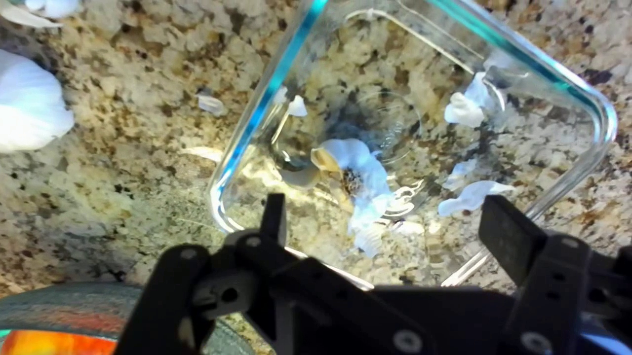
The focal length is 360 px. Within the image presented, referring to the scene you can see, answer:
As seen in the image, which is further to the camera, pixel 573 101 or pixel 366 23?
pixel 573 101

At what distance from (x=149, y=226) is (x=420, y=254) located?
0.22 m

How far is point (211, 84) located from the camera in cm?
22.8

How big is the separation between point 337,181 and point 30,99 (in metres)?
0.19

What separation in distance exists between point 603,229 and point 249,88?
28.7 cm

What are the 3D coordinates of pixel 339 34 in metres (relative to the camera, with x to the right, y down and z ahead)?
(0.012, -0.084, 0.210)

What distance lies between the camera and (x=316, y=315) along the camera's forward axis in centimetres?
8.3

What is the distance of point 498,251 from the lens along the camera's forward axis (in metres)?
0.15

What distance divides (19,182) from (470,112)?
32.7 centimetres

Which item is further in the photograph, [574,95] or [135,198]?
[135,198]

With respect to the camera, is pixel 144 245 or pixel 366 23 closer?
pixel 366 23

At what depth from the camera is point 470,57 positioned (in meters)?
0.21

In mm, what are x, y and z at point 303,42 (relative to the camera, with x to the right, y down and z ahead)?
(-8, -78, 206)

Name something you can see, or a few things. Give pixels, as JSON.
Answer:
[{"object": "glass container", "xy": [263, 110]}]

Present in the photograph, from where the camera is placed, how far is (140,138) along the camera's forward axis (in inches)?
9.83

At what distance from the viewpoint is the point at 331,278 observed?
9.1cm

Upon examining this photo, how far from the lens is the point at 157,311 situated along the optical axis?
0.09 m

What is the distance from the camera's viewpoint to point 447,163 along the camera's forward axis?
254 mm
